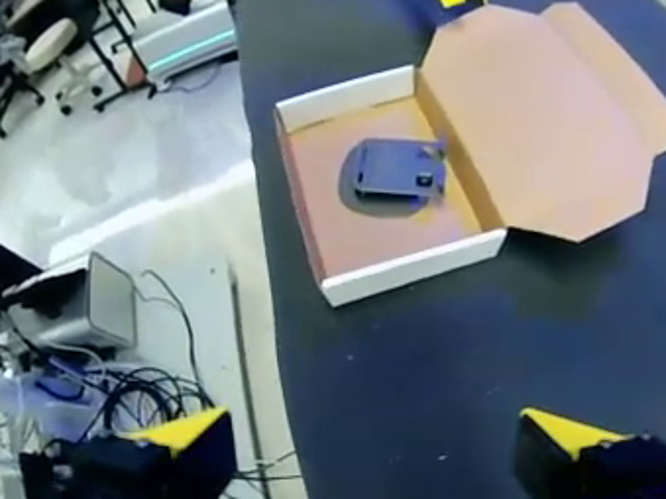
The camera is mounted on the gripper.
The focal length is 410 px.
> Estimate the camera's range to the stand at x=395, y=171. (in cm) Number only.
34.9
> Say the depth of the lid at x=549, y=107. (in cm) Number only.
30.8
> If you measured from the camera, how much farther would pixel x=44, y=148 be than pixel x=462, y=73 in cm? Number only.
145.9
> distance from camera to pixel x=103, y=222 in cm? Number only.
143.5
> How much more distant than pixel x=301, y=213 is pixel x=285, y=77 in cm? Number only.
12.1
